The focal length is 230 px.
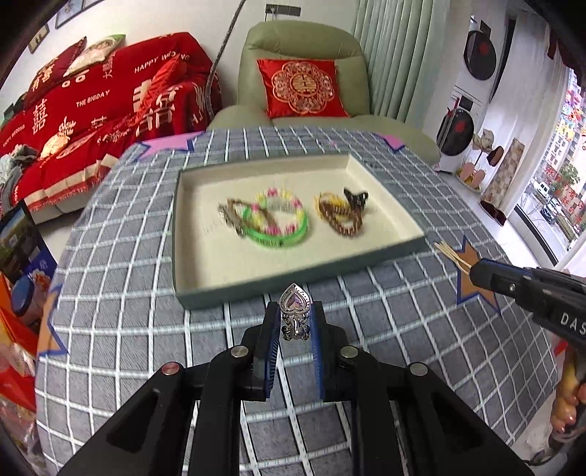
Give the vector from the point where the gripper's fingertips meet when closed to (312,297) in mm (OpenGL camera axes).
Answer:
(17, -11, -84)

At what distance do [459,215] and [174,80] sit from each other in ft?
3.941

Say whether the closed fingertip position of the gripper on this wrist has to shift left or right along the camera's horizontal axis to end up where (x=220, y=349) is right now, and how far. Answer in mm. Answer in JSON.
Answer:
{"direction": "left", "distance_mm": 64}

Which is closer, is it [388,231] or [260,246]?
[260,246]

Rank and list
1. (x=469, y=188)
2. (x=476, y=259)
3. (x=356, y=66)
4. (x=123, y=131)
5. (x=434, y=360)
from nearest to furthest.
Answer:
(x=434, y=360) < (x=476, y=259) < (x=123, y=131) < (x=356, y=66) < (x=469, y=188)

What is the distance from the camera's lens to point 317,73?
0.865 m

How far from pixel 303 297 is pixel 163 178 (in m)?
0.337

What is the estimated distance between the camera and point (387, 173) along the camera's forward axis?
1.341ft

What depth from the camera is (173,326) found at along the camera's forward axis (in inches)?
6.96

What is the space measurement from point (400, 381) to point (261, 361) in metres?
0.052

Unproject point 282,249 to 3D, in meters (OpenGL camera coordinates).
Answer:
(-0.015, 0.001, -0.246)

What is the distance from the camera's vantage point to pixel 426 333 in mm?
197

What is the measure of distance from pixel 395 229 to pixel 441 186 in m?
0.252

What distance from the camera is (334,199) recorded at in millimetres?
305

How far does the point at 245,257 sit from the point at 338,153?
252 millimetres

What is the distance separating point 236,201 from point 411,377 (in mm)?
241

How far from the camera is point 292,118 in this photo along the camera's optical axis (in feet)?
2.921

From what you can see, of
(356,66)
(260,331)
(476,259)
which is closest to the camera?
(260,331)

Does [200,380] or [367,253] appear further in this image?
[367,253]

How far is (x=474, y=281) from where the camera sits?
0.419 feet

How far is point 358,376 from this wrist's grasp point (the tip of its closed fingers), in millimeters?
68

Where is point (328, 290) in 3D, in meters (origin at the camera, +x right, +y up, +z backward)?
(0.033, -0.040, -0.221)

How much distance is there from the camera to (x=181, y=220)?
249 mm

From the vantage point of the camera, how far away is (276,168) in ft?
1.116

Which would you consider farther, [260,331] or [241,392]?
[260,331]

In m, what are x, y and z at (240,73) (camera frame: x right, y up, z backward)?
(-0.297, 0.958, -0.920)

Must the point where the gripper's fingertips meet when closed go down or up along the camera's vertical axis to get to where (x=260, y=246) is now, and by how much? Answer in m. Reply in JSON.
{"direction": "up", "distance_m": 0.040}
